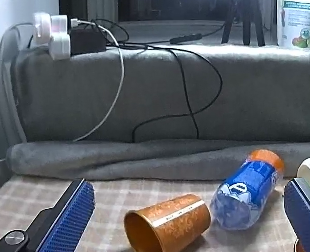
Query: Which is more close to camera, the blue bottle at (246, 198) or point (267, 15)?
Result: the blue bottle at (246, 198)
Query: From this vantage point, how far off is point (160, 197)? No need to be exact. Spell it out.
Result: forty centimetres
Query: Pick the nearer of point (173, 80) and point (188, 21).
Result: point (173, 80)
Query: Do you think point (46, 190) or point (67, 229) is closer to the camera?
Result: point (67, 229)
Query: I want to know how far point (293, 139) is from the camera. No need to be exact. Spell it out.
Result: forty-four centimetres
